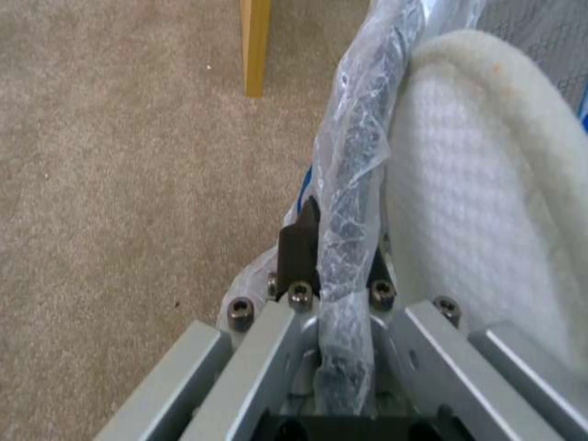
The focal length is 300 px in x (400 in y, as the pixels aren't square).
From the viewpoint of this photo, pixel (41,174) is 13.9 in away.
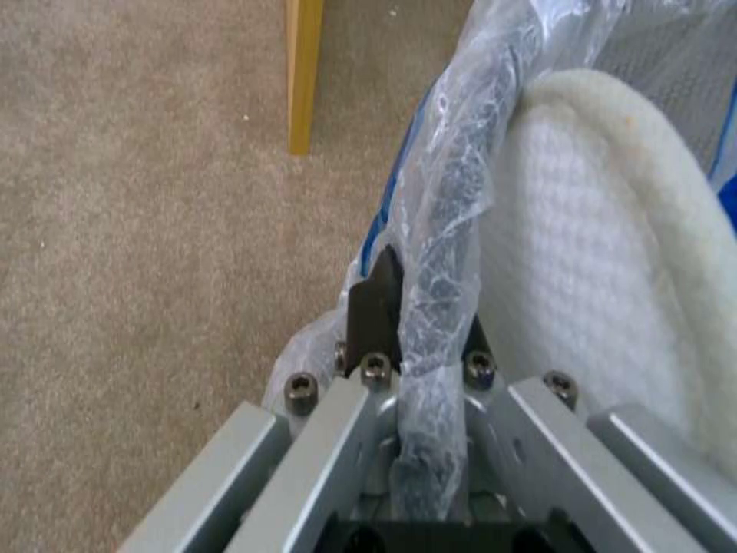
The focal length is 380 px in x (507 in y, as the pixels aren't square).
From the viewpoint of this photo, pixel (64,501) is 11.4 in away.
